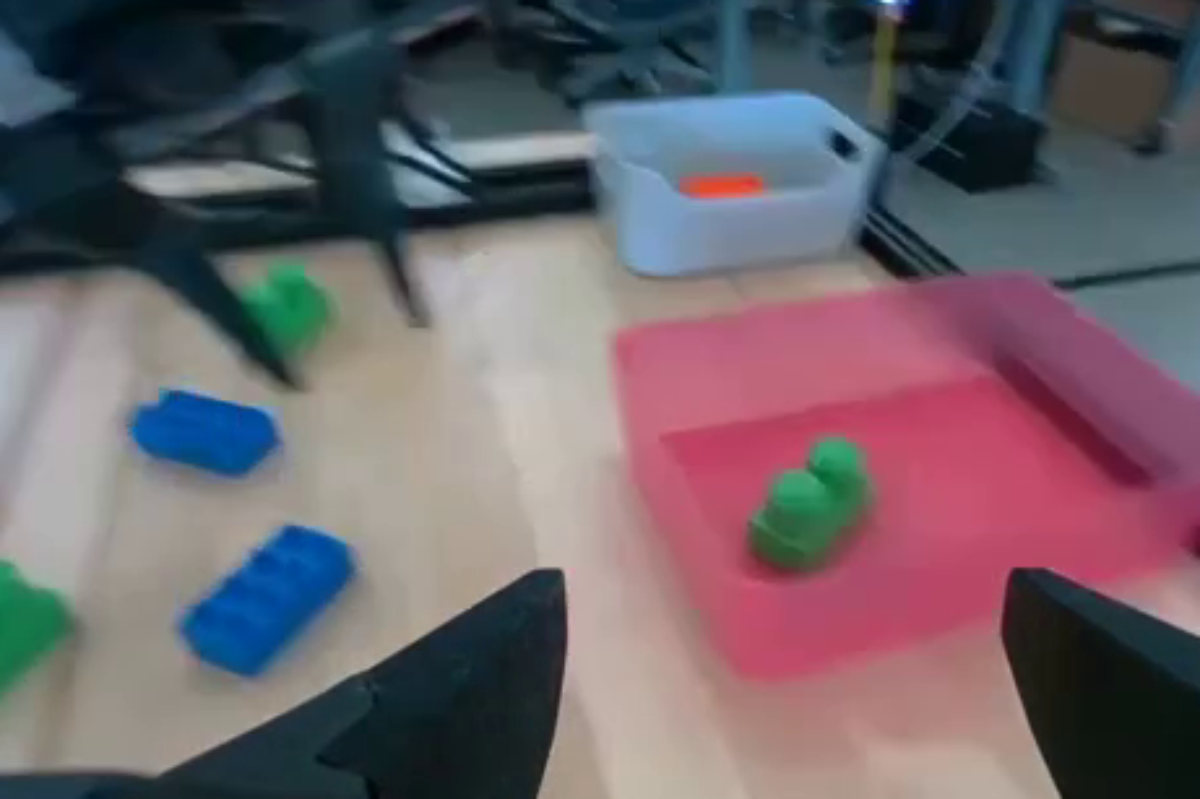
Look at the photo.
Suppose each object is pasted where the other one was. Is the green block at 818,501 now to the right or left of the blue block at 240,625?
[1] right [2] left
2

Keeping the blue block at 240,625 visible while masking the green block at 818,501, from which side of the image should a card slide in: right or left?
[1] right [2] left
1

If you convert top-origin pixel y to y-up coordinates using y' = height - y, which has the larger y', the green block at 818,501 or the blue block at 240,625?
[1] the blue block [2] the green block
2

